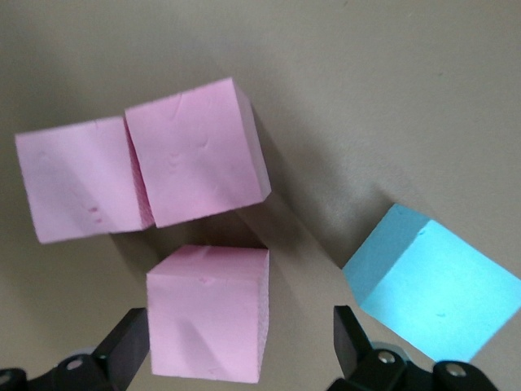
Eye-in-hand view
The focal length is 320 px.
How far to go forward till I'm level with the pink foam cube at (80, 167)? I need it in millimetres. Around 11 mm
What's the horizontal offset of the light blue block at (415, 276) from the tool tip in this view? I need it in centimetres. Right by 8.5 cm
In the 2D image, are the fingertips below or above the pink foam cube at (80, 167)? Below
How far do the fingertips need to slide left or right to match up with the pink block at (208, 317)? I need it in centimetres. Left by 1.7 cm
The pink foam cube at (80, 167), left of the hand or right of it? Left
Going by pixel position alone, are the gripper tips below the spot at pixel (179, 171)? Yes
